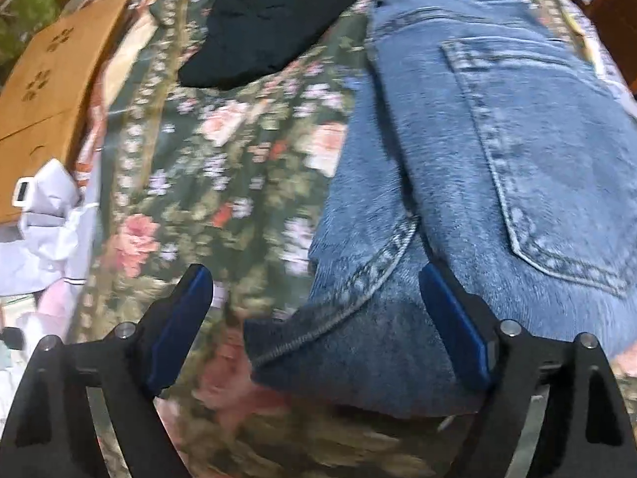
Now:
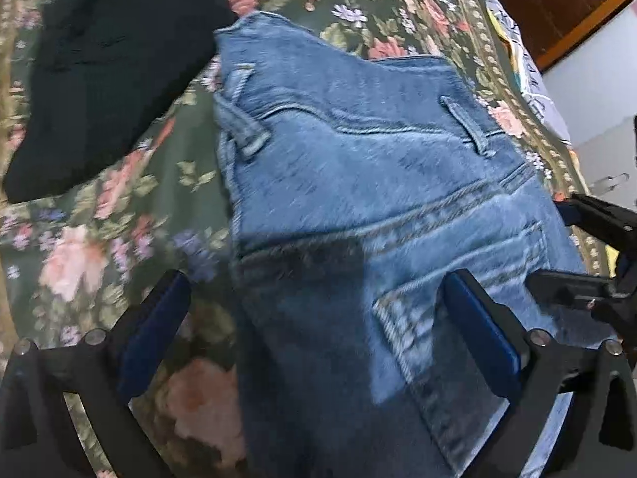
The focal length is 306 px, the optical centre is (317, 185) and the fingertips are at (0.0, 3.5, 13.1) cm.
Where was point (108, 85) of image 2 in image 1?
[273, 27]
